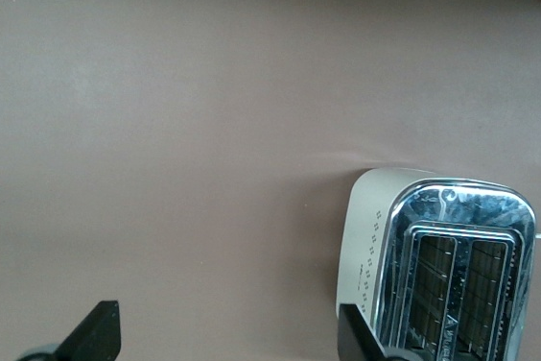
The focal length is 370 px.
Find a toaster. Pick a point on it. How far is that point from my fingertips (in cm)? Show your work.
Where the fingertips would meet: pixel (232, 311), depth ≈ 16.4 cm
Toaster: pixel (436, 255), depth ≈ 38.8 cm
Ahead = object depth - fingertip depth = 38.8 - 16.4 = 22.4 cm
Right of the fingertips ≈ 20.1 cm
Down from the fingertips ≈ 2.4 cm
Distance = sqrt(ahead^2 + right^2 + down^2) = sqrt(22.4^2 + 20.1^2 + 2.4^2) = 30.2 cm
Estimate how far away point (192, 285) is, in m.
0.55
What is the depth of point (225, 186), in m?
0.54
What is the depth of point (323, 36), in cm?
52.0
